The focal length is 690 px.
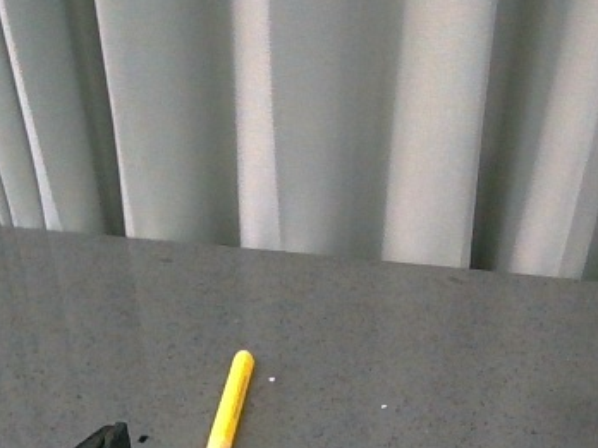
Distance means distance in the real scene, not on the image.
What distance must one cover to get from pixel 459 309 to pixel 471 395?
12.4cm

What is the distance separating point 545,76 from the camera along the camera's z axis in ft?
1.980

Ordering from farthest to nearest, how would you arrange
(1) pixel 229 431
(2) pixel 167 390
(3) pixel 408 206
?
(3) pixel 408 206 → (2) pixel 167 390 → (1) pixel 229 431

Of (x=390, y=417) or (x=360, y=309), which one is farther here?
(x=360, y=309)

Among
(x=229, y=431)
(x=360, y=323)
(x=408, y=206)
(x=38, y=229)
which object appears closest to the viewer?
(x=229, y=431)

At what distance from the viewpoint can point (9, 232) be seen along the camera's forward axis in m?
0.733

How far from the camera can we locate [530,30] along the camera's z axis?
60.5 cm

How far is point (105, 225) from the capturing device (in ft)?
2.502

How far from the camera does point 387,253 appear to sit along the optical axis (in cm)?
70.4

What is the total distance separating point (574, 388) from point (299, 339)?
22.0 cm

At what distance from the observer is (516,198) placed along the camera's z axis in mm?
660

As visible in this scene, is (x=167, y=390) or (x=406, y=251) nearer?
(x=167, y=390)

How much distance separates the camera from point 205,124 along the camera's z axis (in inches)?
26.90

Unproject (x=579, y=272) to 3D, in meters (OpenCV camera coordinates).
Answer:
(0.285, 0.048, 0.678)

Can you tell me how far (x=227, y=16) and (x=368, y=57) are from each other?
0.128 metres

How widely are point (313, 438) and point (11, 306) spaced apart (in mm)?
309

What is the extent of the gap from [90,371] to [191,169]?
0.817 ft

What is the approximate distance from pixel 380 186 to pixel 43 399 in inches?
14.56

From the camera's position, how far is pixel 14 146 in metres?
0.682

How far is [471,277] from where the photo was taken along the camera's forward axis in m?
0.663

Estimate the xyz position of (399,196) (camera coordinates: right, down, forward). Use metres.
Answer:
(0.098, -0.026, 0.667)

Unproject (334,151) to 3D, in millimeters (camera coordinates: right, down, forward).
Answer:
(34, -66, 656)

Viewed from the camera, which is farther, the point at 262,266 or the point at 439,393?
the point at 262,266
